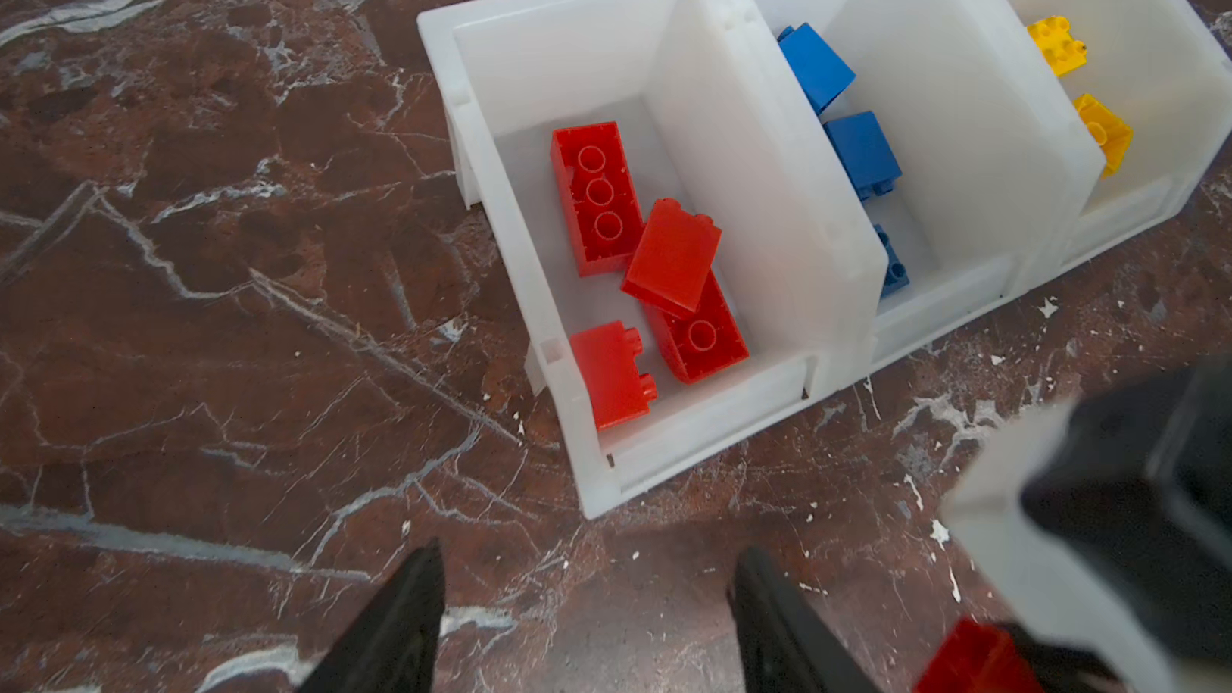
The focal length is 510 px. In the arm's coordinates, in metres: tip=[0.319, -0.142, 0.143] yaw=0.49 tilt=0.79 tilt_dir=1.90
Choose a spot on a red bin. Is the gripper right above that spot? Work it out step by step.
Red bin: pixel (697, 438)
Going straight down, the gripper lands at: (534, 513)
Gap right in the image ≈ 0.061 m
Gap up in the image ≈ 0.027 m
Image right, in the arm's axes = (cos(yaw), sin(yaw)) = (cos(0.49), sin(0.49)) = (0.882, 0.471)
Image up, in the arm's axes = (-sin(yaw), cos(yaw)) = (-0.471, 0.882)
Move = gap right · image right + gap up · image up = 0.061 · (0.882, 0.471) + 0.027 · (-0.471, 0.882) = (0.041, 0.053) m
New position = tip + move = (0.319, -0.142) + (0.041, 0.053) = (0.360, -0.089) m
Distance to move = √(0.041² + 0.053²) = 0.067 m
Lined up (within 0.02 m)? 0.067 ≥ 0.02, so no
